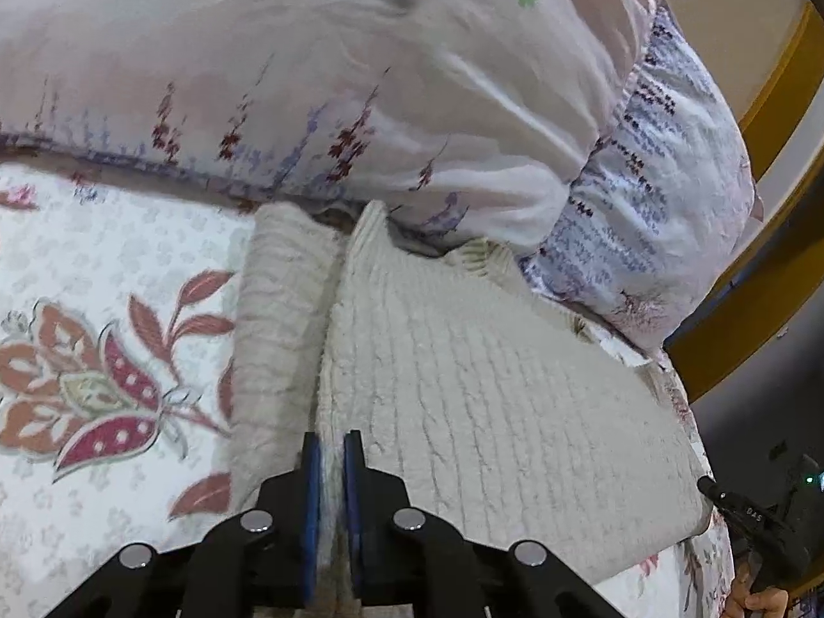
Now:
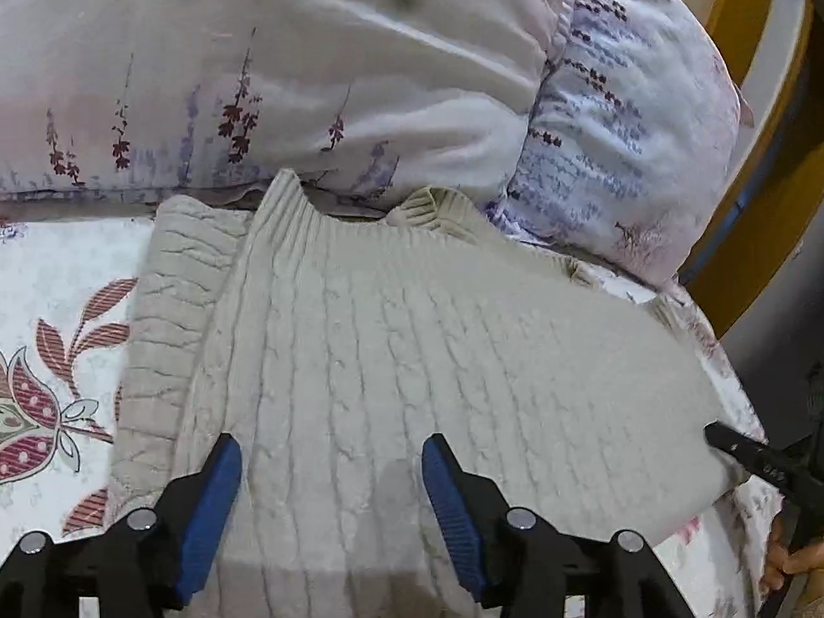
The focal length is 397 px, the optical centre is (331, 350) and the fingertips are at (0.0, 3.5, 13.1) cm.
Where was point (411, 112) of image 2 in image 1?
[487, 171]
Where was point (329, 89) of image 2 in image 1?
[432, 138]
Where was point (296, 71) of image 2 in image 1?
[411, 115]
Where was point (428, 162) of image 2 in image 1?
[490, 216]
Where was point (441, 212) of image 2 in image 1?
[490, 261]
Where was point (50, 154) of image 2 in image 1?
[156, 126]
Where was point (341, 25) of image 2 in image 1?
[461, 87]
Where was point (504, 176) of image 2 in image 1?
[543, 237]
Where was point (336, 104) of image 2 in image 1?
[433, 152]
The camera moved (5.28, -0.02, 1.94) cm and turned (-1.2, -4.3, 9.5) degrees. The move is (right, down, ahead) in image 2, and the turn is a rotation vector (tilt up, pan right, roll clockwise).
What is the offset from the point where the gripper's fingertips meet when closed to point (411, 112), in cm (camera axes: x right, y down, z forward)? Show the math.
Match in image 1: (487, 171)
Lens distortion: too large to triangulate
Depth by eye ~ 20.2 cm
Right of the camera ~ 4.7 cm
Down from the camera ~ -14.2 cm
From the fingertips = (right, down, depth) - fingertips = (4.7, -14.2, 20.2) - (0.0, 3.5, 13.1) = (4.7, -17.7, 7.1) cm
Would closing now pinch that exact spot? no
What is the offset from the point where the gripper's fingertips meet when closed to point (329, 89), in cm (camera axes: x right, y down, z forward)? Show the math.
Match in image 1: (432, 138)
Lens distortion: too large to triangulate
Depth by eye ~ 17.6 cm
Right of the camera ~ -0.1 cm
Down from the camera ~ -13.8 cm
From the fingertips = (right, down, depth) - fingertips = (-0.1, -13.8, 17.6) - (0.0, 3.5, 13.1) = (-0.1, -17.3, 4.5) cm
Would closing now pinch that exact spot? no
